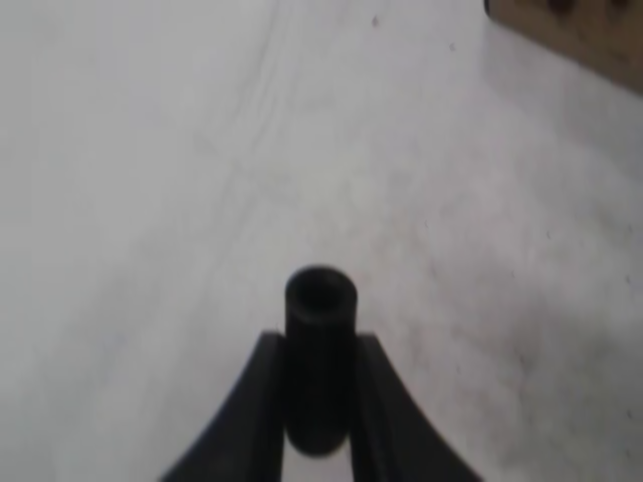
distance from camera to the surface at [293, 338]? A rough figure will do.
It's about 10 cm away.
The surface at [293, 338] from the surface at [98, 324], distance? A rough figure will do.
Somewhere around 29 cm.
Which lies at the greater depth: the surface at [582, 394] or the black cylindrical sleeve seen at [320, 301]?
It's the surface at [582, 394].
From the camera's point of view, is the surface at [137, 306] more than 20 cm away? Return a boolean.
true
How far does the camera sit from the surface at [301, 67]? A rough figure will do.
27 cm, roughly.
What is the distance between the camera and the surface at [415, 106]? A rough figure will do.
The surface at [415, 106] sits about 25 cm away.
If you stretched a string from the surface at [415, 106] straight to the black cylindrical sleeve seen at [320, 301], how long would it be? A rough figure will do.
About 16 cm apart.
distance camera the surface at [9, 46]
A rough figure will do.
I'd say 38 cm.
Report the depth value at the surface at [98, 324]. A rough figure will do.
Maybe 34 cm.
